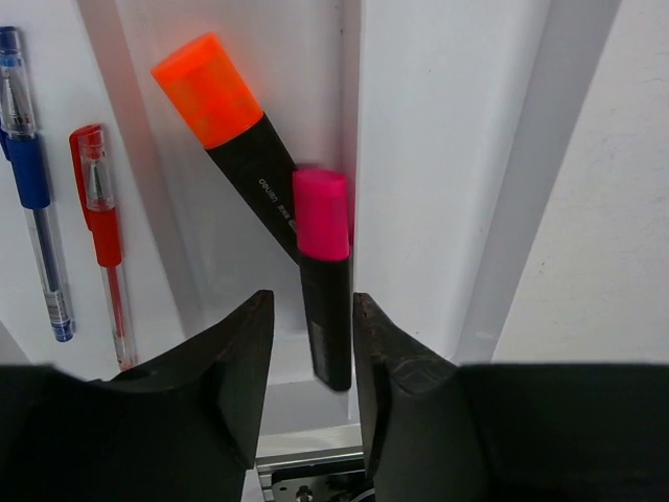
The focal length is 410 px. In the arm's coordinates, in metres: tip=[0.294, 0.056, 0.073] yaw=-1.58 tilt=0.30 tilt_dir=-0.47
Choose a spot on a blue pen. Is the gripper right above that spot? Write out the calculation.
Blue pen: pixel (19, 140)
Spot straight below the gripper: (306, 260)
Offset right in the image ≈ -0.104 m
Offset up in the image ≈ 0.048 m
Image right, in the arm's axes = (cos(yaw), sin(yaw)) = (cos(-1.58), sin(-1.58)) = (-0.009, -1.000)
Image up, in the arm's axes = (-sin(yaw), cos(yaw)) = (1.000, -0.009)
Move = offset right · image right + offset up · image up = -0.104 · (-0.009, -1.000) + 0.048 · (1.000, -0.009) = (0.049, 0.104) m
New position = tip + move = (0.294, 0.056) + (0.049, 0.104) = (0.343, 0.160) m
Distance to move = √(0.049² + 0.104²) = 0.115 m
Lined up (within 0.02 m)? 0.115 ≥ 0.02, so no
